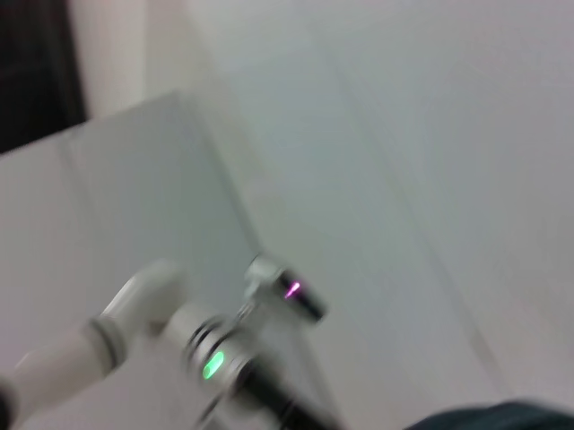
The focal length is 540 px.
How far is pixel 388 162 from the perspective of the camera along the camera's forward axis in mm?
830

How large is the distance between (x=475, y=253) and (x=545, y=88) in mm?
270

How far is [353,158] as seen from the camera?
921 mm

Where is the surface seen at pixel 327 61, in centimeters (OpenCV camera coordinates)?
(5.6, -25.1, 87.9)

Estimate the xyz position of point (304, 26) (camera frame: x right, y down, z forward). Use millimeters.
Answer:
(19, -316, 906)

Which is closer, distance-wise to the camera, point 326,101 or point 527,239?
point 527,239

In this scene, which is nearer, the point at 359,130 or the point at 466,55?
the point at 466,55

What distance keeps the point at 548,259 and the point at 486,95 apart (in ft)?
0.642

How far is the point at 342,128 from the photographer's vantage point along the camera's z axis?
0.918 m

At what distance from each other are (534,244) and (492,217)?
2.49 inches

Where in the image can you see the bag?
(484,419)

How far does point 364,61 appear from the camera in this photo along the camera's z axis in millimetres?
787

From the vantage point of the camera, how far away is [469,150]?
65.6cm

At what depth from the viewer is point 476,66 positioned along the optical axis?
591 mm

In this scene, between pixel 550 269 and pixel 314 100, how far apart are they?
1.668 feet

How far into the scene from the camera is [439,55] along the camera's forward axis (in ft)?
2.095

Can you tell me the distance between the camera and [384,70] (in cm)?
75.0
